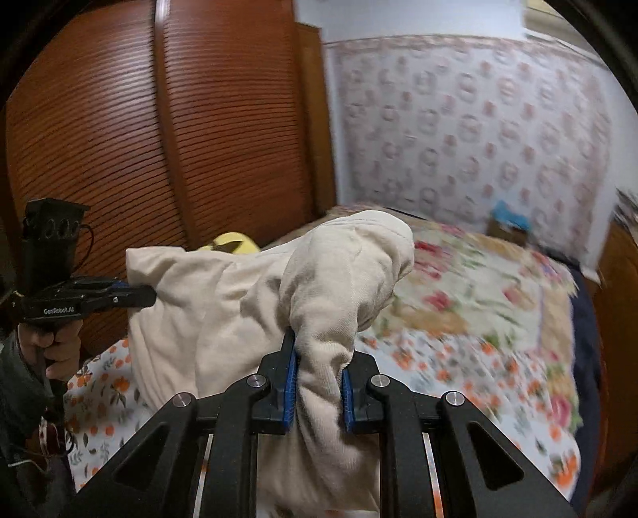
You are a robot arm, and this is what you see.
Report the depth value at the cream garment at (x=223, y=319).
=> roughly 13.5 centimeters
Report the depth value at the orange-flowered bedsheet at (x=447, y=367).
=> roughly 47.6 centimeters
Report the depth value at the wooden wardrobe at (x=160, y=132).
=> roughly 64.8 centimeters
Report the depth value at the spot at pixel (x=361, y=156).
=> roughly 195.3 centimeters
Report the depth value at the spot at pixel (x=300, y=398).
=> roughly 8.0 centimeters
Report the depth value at the spot at pixel (x=280, y=216).
=> roughly 122.4 centimeters
i need the depth for the spot at pixel (x=423, y=228)
=> roughly 112.7 centimeters
